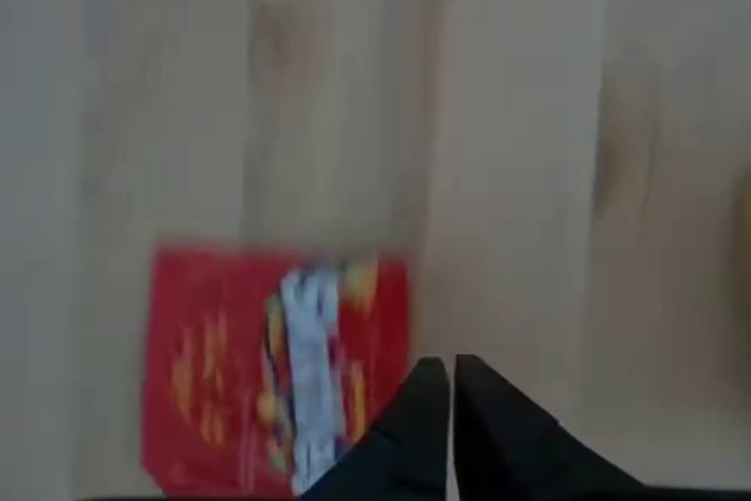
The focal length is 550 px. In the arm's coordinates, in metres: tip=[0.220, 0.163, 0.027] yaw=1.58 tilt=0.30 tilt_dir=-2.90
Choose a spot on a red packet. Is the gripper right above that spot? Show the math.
Red packet: at (255, 312)
Spot straight below the gripper: (433, 344)
Error right in the picture: about -0.045 m
Error up in the picture: about 0.009 m
Picture right, in the arm's axes = (cos(yaw), sin(yaw)) = (cos(1.58), sin(1.58)) = (-0.009, 1.000)
Picture up, in the arm's axes = (-sin(yaw), cos(yaw)) = (-1.000, -0.009)
Move = error right * picture right + error up * picture up = -0.045 * (-0.009, 1.000) + 0.009 * (-1.000, -0.009) = (-0.009, -0.045) m
Goal = tip + move = (0.220, 0.163) + (-0.009, -0.045) = (0.211, 0.118) m
Length of the move = sqrt((-0.009)^2 + (-0.045)^2) = 0.046 m
Lined up (within 0.02 m)? 0.046 >= 0.02, so no
